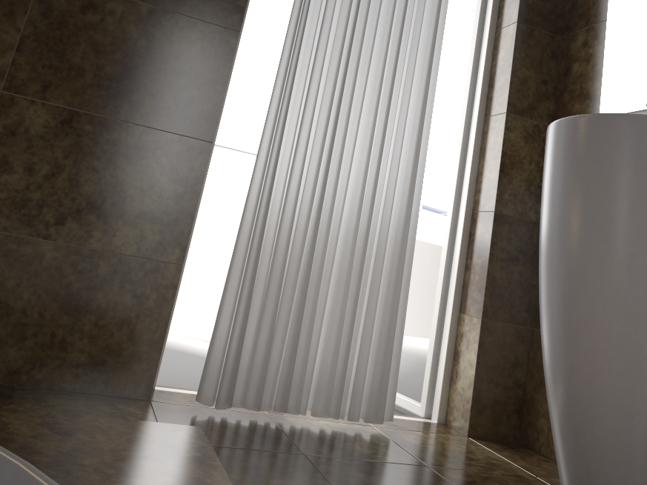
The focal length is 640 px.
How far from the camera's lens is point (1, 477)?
26.4 inches

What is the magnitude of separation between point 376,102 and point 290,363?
82cm

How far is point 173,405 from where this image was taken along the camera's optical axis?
6.20ft

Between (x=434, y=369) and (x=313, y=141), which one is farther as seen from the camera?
(x=434, y=369)

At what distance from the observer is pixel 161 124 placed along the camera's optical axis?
1.85m

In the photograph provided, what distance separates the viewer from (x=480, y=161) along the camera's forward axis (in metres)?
2.37

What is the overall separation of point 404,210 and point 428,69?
48cm

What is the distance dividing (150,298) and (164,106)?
538 mm

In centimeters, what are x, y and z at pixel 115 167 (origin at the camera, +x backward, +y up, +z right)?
(-181, 21, -58)

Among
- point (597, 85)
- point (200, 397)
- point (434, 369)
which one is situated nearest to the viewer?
point (200, 397)

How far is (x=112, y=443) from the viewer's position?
1.07 meters

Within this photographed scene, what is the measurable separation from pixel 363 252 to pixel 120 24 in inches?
39.2

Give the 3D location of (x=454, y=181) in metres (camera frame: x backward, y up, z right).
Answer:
(-2.43, 0.23, 0.49)

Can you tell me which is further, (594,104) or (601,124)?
(594,104)

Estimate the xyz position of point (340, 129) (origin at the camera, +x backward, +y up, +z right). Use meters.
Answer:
(-1.99, 0.35, 0.05)

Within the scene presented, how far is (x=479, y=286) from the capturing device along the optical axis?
7.44 ft

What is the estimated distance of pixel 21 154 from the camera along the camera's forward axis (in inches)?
68.2

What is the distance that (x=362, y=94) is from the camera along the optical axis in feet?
6.62

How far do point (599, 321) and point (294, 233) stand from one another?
0.86 m

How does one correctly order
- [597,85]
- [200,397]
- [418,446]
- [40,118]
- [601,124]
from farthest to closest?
[597,85]
[418,446]
[200,397]
[40,118]
[601,124]

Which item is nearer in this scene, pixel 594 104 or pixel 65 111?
pixel 65 111

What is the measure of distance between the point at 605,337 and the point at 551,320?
14cm

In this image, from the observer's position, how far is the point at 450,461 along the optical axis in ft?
6.20
